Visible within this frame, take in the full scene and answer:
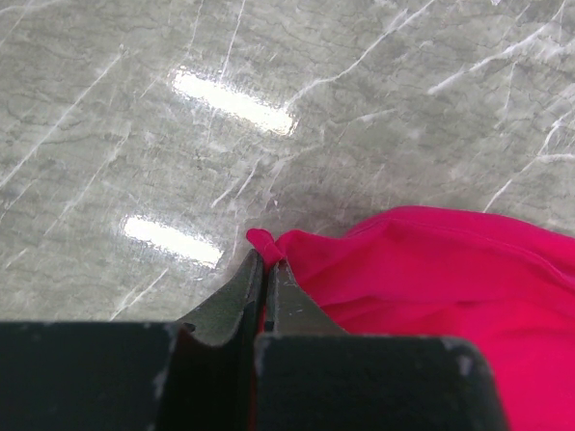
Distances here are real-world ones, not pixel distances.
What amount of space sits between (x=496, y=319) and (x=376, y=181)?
0.11m

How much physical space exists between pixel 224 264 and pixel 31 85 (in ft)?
0.51

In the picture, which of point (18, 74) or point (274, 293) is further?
point (18, 74)

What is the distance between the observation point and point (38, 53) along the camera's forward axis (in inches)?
8.45

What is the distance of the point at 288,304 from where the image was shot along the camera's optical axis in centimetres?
9.1

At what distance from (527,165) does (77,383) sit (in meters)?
0.27

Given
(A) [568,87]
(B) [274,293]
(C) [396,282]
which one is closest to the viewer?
(B) [274,293]

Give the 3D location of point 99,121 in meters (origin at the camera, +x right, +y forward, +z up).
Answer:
(-0.112, 0.222, 0.056)

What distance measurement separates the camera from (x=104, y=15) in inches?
8.41

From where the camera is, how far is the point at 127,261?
0.24m

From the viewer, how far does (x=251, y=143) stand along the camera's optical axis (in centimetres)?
22.9

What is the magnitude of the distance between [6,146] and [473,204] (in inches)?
11.41

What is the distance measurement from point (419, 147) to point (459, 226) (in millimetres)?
54

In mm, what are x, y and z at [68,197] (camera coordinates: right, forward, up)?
(-134, 228, 11)

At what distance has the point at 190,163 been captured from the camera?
0.23 metres

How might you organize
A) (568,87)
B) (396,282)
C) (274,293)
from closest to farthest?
(274,293), (396,282), (568,87)

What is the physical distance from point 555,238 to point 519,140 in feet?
0.21

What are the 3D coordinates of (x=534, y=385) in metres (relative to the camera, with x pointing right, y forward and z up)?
(0.165, 0.250, -0.113)

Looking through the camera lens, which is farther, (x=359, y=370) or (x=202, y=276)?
(x=202, y=276)

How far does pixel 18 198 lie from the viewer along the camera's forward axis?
0.23 m

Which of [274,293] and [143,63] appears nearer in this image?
[274,293]

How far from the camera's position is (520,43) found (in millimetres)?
229

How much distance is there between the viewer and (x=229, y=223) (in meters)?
0.23
